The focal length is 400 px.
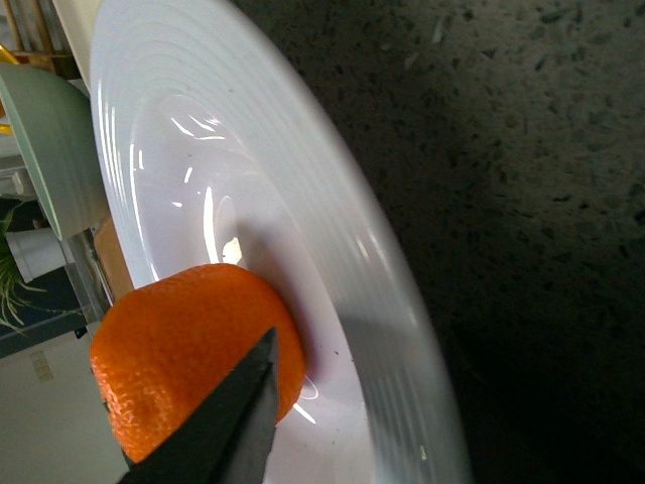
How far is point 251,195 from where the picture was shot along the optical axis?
5.43 inches

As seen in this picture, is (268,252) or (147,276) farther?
(147,276)

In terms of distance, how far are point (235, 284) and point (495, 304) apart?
3.54 inches

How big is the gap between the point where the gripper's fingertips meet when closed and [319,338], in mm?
38

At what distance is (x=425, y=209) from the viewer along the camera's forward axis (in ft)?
0.298

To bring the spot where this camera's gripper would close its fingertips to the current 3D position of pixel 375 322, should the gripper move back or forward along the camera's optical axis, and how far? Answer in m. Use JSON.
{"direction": "back", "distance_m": 0.028}

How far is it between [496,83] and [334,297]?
1.93 inches

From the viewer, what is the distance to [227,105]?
8.5cm

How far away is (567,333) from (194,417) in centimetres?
7.0

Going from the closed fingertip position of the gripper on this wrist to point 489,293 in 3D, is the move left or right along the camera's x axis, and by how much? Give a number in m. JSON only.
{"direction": "right", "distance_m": 0.028}

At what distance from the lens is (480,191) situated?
0.079 meters

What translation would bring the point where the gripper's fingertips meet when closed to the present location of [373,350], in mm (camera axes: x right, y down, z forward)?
(2, -3, -25)

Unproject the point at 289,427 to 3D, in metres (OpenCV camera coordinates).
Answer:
(-0.015, 0.078, 0.174)

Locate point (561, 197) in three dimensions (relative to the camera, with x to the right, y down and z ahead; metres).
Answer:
(0.041, -0.009, 0.068)

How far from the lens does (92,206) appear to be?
0.298 meters

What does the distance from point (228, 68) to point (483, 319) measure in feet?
0.248

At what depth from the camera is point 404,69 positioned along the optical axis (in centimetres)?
8.3

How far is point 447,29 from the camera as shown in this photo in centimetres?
7.3

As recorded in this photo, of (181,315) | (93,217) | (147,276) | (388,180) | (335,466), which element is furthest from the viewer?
(93,217)

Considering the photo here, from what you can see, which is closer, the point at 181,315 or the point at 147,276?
the point at 181,315

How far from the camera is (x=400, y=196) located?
9.5cm

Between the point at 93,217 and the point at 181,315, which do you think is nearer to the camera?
the point at 181,315

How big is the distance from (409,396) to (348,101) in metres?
0.068

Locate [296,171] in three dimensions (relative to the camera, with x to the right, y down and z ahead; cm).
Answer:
(-0.5, -1.4, 7.3)

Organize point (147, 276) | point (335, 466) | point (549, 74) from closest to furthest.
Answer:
point (549, 74)
point (335, 466)
point (147, 276)

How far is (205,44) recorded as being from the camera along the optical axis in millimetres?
83

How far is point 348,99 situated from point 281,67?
0.033m
